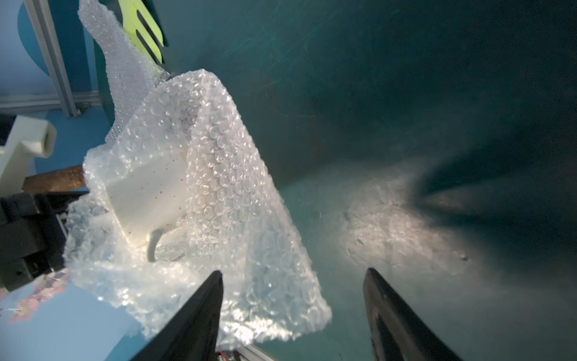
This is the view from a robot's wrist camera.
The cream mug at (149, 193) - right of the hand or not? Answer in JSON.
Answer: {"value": false}
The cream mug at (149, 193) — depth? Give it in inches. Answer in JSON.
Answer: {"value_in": 6.6}
